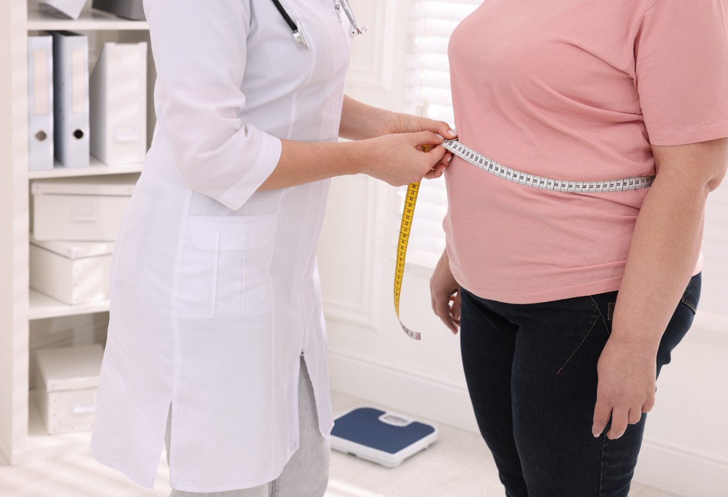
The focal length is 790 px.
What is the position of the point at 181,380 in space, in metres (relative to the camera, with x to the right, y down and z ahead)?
(-0.29, 0.21, 1.26)

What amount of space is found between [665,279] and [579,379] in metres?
0.20

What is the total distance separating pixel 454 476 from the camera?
8.17 ft

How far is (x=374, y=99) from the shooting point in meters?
2.81

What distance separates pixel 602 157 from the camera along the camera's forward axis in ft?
3.82

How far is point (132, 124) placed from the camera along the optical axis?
250cm

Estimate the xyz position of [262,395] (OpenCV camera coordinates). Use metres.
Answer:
(-0.17, 0.24, 1.29)

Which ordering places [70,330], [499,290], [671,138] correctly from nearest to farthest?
[671,138], [499,290], [70,330]

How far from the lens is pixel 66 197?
2.49m

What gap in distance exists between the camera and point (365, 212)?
2910mm

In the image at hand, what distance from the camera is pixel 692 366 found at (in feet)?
7.74

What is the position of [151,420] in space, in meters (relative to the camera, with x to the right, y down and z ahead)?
(-0.35, 0.28, 1.29)

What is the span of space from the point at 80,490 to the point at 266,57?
5.51 feet

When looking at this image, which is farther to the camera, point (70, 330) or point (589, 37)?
point (70, 330)

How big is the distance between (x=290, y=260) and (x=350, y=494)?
1267 millimetres

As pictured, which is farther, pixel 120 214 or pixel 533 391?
pixel 120 214

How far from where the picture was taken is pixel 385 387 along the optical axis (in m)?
2.98

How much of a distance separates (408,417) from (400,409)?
7 cm

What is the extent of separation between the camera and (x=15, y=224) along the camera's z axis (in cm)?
234

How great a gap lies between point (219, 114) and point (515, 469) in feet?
2.72

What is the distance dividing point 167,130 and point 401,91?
5.50 feet

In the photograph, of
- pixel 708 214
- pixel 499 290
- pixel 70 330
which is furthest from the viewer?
pixel 70 330
